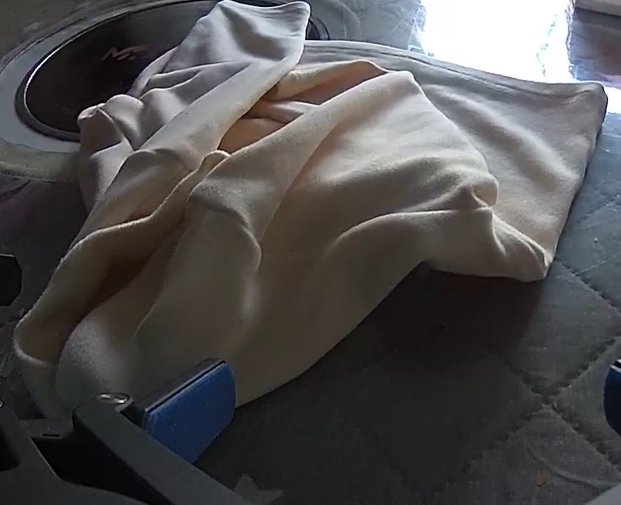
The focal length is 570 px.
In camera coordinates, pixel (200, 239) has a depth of 17.2 centimeters.
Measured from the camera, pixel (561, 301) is 20.9 centimeters away.
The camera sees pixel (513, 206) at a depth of 23.8 centimeters.
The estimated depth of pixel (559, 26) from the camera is 41.1 centimeters.
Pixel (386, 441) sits 17.5 centimeters from the camera.
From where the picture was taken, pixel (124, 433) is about 8.2 centimeters away.
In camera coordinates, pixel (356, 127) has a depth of 24.3 centimeters.
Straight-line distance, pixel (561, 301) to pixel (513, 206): 5.1 centimeters.
